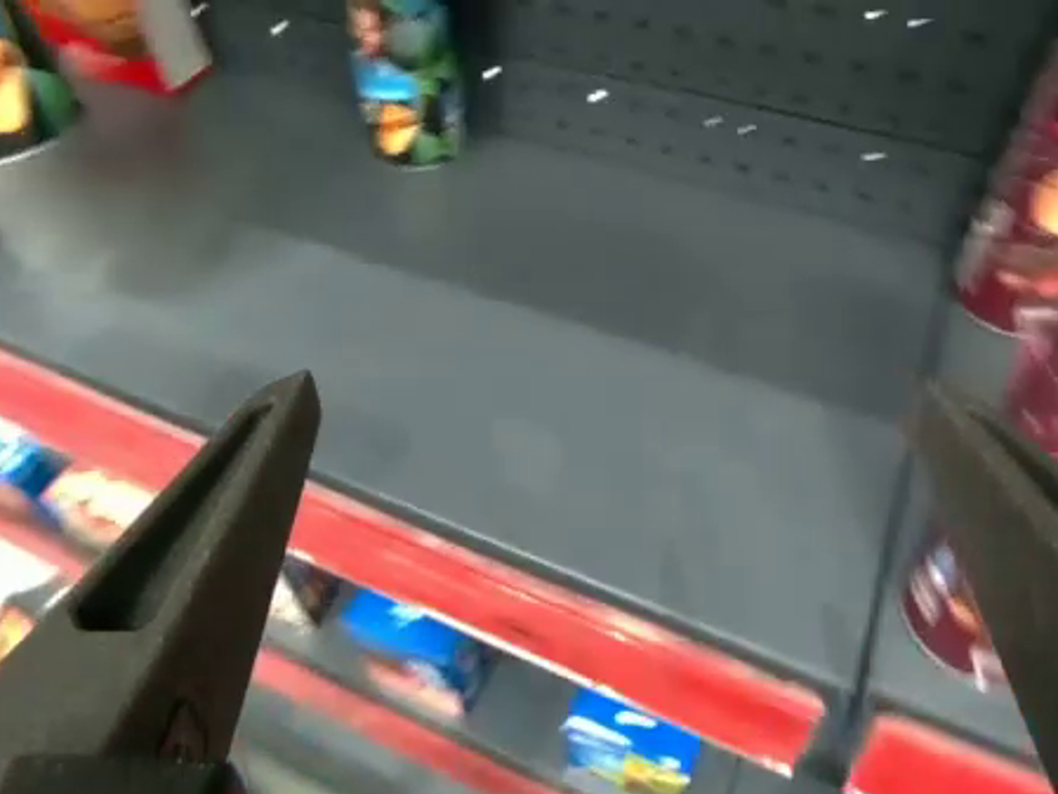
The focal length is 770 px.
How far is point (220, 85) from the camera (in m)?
0.553
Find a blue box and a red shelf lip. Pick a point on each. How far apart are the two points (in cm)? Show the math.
Blue box: at (632, 750), depth ~ 52.5 cm
Red shelf lip: at (759, 715), depth ~ 29.9 cm
Gap in the image plane ~ 11.5 cm
Depth gap = 52.5 - 29.9 = 22.6 cm
Distance = sqrt(gap in the image plane**2 + depth gap**2) = sqrt(11.5**2 + 22.6**2) = 25.4 cm
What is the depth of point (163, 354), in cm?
40.3
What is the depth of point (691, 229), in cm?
45.2
